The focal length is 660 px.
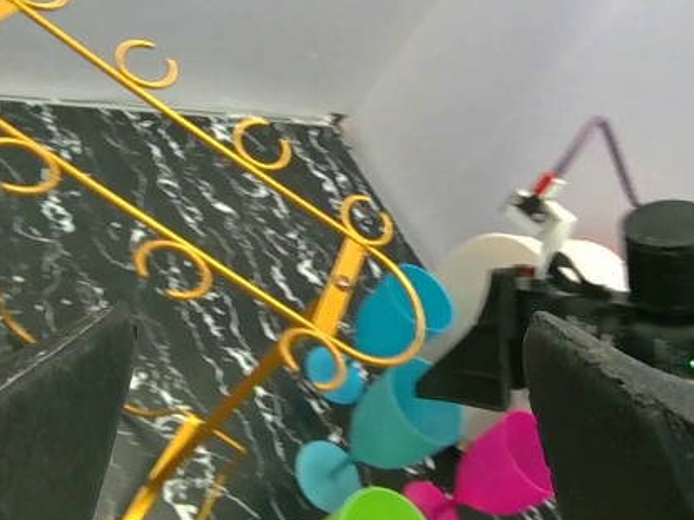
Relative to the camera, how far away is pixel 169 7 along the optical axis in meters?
0.803

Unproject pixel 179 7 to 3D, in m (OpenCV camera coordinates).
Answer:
(-0.213, -0.321, 0.810)

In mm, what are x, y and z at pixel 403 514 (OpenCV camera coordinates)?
(42, 189, 499)

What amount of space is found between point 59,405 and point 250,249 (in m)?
0.719

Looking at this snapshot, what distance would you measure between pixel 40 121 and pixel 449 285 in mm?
524

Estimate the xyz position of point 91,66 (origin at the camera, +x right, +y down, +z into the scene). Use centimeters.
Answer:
(-32.3, -24.5, 80.6)

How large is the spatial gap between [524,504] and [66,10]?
715mm

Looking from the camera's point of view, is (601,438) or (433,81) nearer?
(601,438)

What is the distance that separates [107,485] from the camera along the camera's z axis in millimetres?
547

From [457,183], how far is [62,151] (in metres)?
0.582

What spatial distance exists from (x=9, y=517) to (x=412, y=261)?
37.11 inches

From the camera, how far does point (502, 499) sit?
0.616 m

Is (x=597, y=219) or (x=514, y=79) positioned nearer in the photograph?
(x=597, y=219)

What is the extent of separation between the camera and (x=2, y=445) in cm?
9.1

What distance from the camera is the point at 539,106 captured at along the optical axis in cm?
92.9

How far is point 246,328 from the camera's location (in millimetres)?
739

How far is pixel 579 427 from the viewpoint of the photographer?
4.50 inches

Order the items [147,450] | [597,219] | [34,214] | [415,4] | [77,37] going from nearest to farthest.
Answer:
[147,450]
[34,214]
[77,37]
[597,219]
[415,4]

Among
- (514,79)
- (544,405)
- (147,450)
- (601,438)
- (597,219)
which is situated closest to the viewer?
(601,438)

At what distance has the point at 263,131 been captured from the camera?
1008 mm

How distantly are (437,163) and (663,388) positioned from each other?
0.990 m

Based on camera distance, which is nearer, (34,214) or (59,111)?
(34,214)

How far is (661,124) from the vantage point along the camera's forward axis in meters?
0.810
